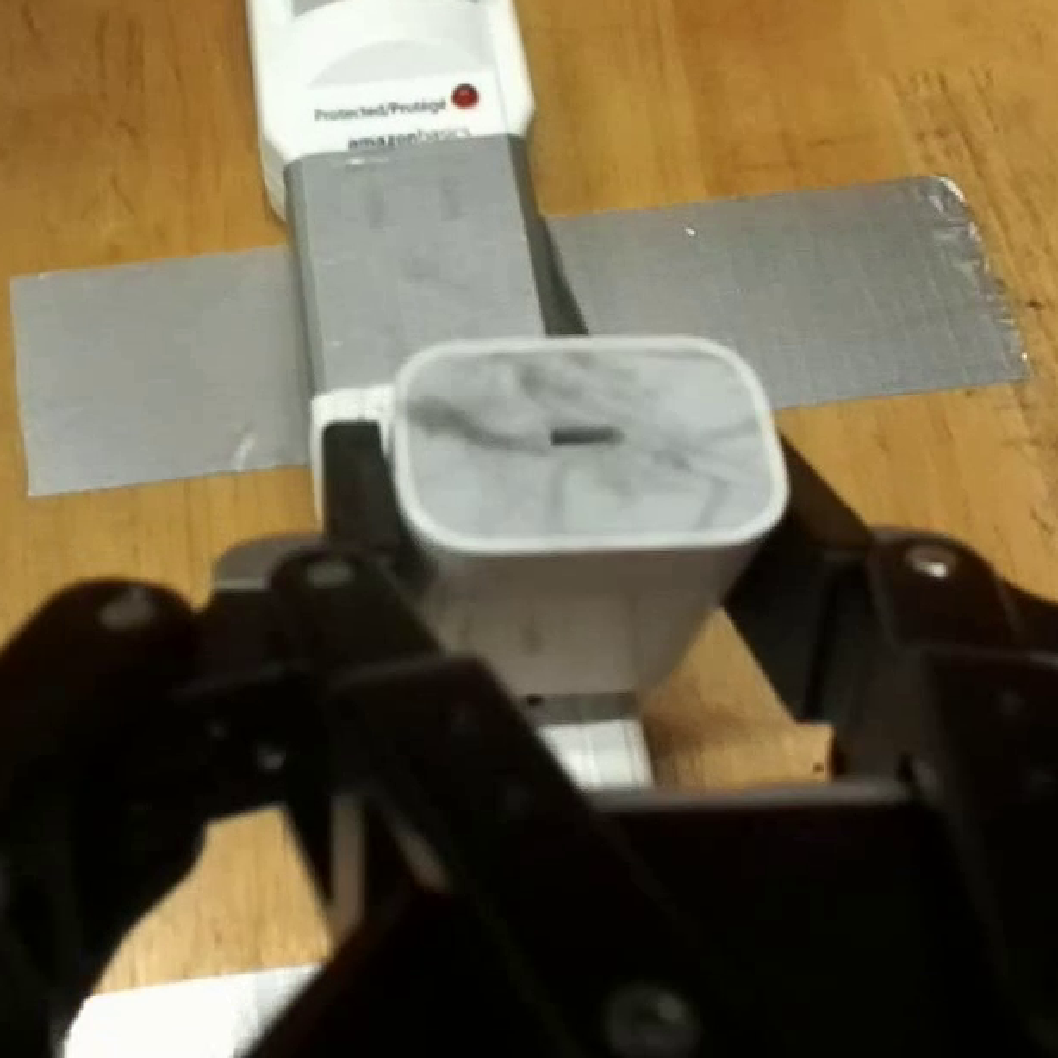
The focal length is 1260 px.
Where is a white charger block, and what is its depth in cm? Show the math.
Pixel: (567, 602)
Edge pixels: (406, 521), (783, 510)
Size in the image = √((783 - 406)² + (521 - 510)²) = 377 px
Actual size ≈ 4.1 cm
Depth = focal length × actual size / size in the image = 1260 × 4.1 / 377 = 13.7 cm
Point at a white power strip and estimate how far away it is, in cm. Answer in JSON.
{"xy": [385, 49], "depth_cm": 23.2}
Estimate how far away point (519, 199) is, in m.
0.221
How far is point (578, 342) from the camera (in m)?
0.148
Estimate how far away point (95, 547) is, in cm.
22.4
